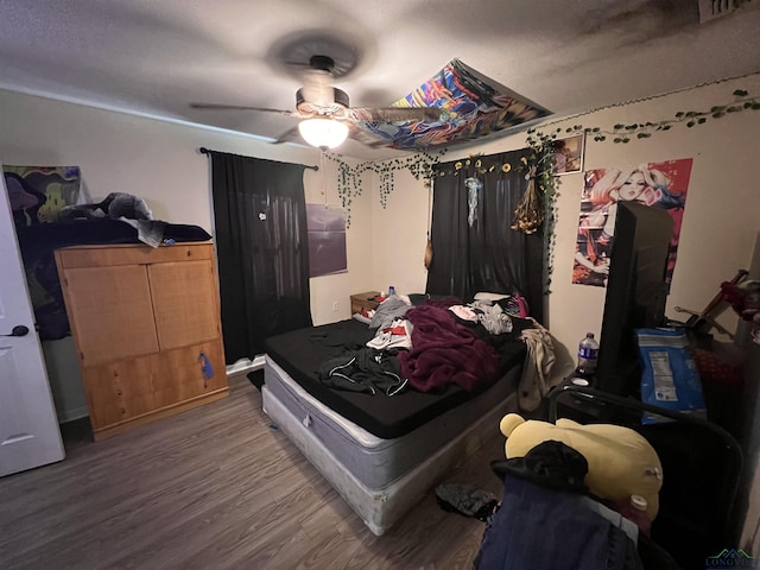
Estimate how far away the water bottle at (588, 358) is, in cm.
192.0
